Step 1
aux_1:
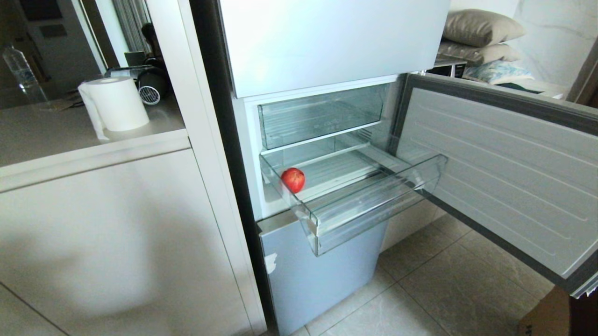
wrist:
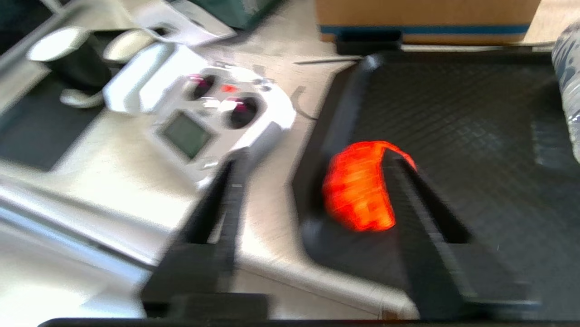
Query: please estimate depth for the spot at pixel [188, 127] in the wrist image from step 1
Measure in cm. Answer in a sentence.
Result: Relative to the camera, the spot at pixel [188, 127] in the wrist image from step 1 sits at a depth of 37.9 cm.
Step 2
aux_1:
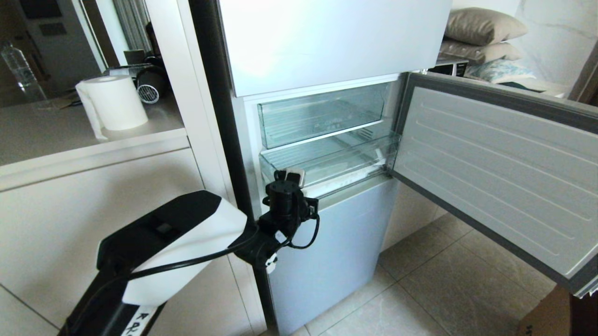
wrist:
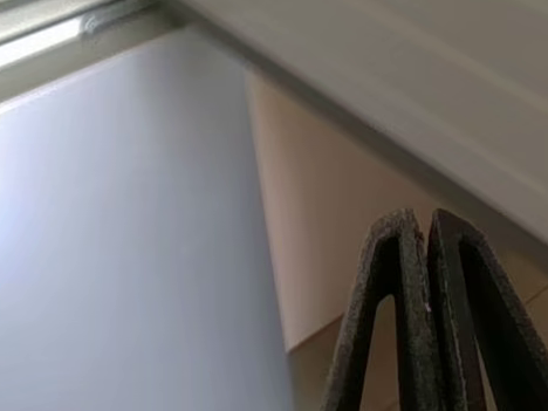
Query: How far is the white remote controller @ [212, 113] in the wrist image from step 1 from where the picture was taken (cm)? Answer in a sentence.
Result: The distance from the camera to the white remote controller @ [212, 113] in the wrist image from step 1 comes out to 37.9 cm.
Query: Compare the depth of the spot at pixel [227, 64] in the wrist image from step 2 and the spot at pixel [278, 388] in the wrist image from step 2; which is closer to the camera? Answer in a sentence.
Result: Of the spot at pixel [227, 64] in the wrist image from step 2 and the spot at pixel [278, 388] in the wrist image from step 2, the one in front from the camera's view is the spot at pixel [227, 64] in the wrist image from step 2.
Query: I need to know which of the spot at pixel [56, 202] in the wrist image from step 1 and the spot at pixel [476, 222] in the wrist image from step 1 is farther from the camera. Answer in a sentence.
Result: Between the spot at pixel [56, 202] in the wrist image from step 1 and the spot at pixel [476, 222] in the wrist image from step 1, the object deeper in the scene is the spot at pixel [56, 202] in the wrist image from step 1.
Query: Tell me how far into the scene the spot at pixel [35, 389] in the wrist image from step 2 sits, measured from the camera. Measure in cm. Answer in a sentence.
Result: From where the picture was taken, the spot at pixel [35, 389] in the wrist image from step 2 is about 89.6 cm away.
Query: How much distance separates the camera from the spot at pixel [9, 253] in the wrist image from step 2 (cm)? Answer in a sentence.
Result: In camera coordinates, the spot at pixel [9, 253] in the wrist image from step 2 has a depth of 79.4 cm.
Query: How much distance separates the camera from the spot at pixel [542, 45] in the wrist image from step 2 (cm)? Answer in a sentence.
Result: The spot at pixel [542, 45] in the wrist image from step 2 lies at roughly 37.9 cm from the camera.
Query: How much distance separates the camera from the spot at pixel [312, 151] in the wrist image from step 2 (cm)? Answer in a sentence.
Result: The spot at pixel [312, 151] in the wrist image from step 2 has a depth from the camera of 111.8 cm.
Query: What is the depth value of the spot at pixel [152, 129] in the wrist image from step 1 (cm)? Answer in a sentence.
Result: The camera is separated from the spot at pixel [152, 129] in the wrist image from step 1 by 39.6 cm.
